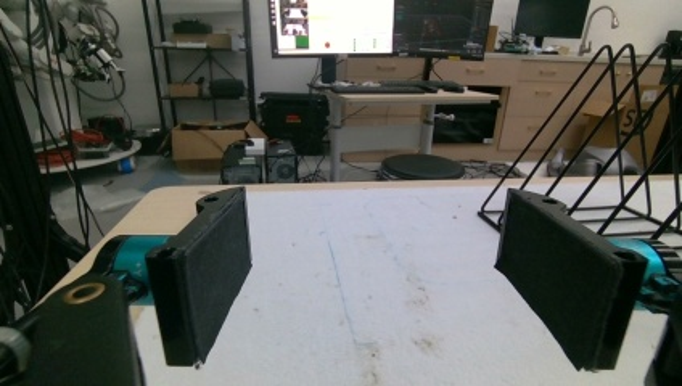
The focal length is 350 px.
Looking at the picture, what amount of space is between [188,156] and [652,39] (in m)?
4.221

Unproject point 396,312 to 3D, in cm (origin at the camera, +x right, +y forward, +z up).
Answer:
(3.8, 24.1, -8.3)

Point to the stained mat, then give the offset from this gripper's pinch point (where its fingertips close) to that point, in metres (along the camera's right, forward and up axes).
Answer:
(370,272), offset (0.014, 0.172, -0.058)

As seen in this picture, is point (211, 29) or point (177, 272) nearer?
point (177, 272)

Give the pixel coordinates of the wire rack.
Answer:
(594,137)

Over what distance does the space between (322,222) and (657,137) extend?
2.889 meters

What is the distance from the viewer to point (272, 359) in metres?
0.203

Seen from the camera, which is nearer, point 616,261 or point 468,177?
point 616,261

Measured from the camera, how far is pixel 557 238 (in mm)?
79

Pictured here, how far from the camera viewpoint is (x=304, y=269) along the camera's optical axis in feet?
0.947

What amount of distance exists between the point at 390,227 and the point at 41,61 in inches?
100.20

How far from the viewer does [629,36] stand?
10.547ft

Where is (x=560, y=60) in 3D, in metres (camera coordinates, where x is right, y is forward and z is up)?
(1.733, 2.740, 1.048)

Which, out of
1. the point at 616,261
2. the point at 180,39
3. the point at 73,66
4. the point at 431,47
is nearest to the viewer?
the point at 616,261

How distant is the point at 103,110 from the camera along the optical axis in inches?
114.34

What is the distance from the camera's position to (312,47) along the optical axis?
5.477 feet

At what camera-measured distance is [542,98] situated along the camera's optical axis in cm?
282.5

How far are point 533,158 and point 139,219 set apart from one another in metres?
3.217

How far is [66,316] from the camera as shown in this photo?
0.055m
